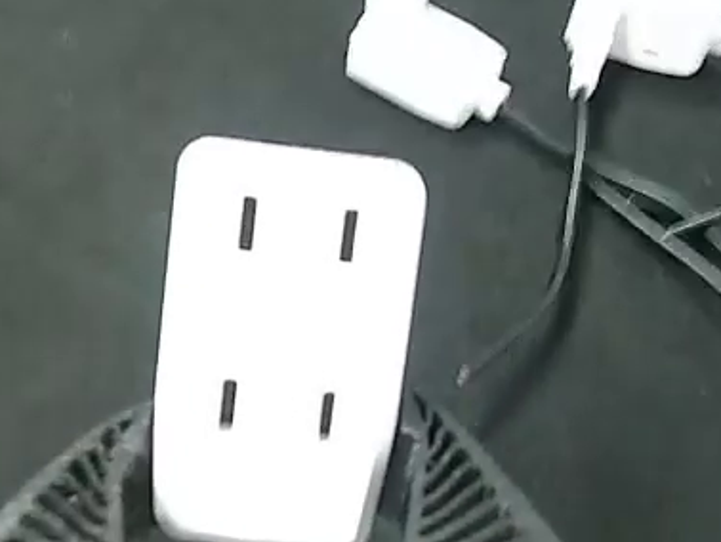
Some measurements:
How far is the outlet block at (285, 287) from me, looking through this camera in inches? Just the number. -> 4.2
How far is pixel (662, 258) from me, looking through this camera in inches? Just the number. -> 11.1
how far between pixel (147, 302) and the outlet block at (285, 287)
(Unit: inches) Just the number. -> 6.7
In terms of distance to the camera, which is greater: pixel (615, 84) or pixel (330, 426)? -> pixel (615, 84)
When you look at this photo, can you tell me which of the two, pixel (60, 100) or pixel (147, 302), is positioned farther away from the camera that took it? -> pixel (60, 100)
